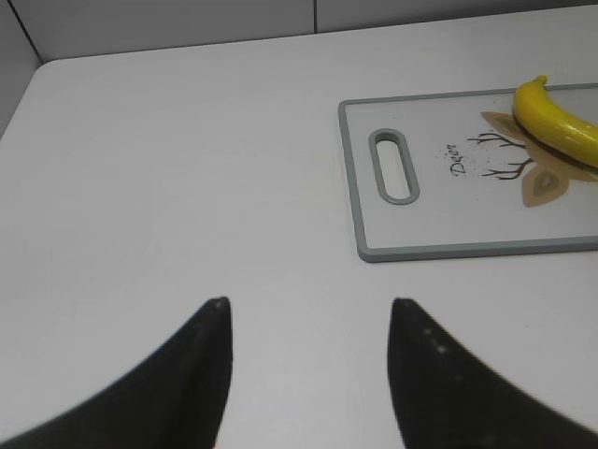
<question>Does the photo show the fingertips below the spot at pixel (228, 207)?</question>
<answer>Yep.</answer>
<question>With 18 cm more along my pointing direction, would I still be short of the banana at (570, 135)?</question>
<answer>Yep.</answer>
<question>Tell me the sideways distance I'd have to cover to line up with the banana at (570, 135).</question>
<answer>25.2 cm right, approximately.</answer>
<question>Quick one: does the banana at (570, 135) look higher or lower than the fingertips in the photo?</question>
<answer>The banana at (570, 135) is higher in the photo.</answer>
